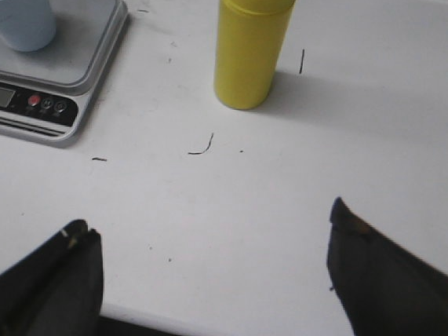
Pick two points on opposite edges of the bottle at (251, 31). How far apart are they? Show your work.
Real size ~ 5.8 cm
Endpoints: (218, 27), (284, 36)
Size in the image = sqrt((284 - 218)**2 + (36 - 27)**2) = 67 px
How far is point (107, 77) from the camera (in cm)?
44.8
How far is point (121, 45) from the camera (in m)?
0.470
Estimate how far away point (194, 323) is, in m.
0.333
